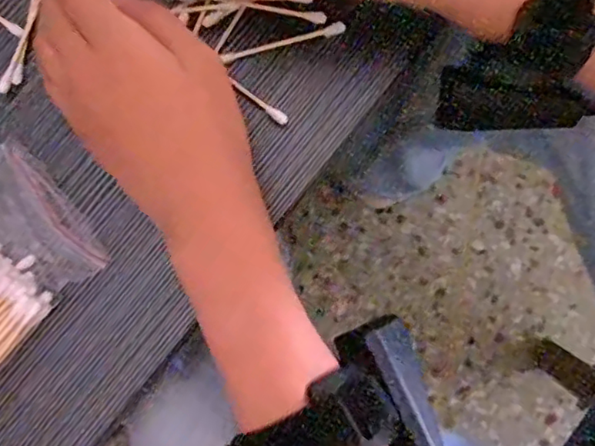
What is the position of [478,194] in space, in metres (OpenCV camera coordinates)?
(0.244, -0.040, 0.791)

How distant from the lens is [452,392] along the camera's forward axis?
2.490 feet

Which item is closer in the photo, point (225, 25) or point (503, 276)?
point (225, 25)

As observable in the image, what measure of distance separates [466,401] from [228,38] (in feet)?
2.026

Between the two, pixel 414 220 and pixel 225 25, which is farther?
pixel 414 220

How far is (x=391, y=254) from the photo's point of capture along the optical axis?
0.779 meters

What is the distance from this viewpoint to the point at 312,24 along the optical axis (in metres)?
0.296

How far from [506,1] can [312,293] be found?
1.848 feet

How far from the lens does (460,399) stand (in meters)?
0.758

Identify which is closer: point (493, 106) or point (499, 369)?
point (493, 106)

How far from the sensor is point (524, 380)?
30.02 inches

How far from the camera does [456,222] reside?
79.0 cm

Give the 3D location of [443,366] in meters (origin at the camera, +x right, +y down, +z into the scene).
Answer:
(0.187, 0.183, 0.762)

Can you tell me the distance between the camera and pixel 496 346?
763 millimetres

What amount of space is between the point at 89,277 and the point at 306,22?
169mm

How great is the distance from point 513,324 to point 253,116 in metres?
0.595

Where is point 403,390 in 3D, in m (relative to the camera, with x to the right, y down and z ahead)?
(0.051, 0.080, 0.284)

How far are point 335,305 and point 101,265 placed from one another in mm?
523

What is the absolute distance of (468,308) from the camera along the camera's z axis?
0.774m

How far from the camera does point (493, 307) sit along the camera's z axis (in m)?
0.777

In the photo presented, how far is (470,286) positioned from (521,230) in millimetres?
104
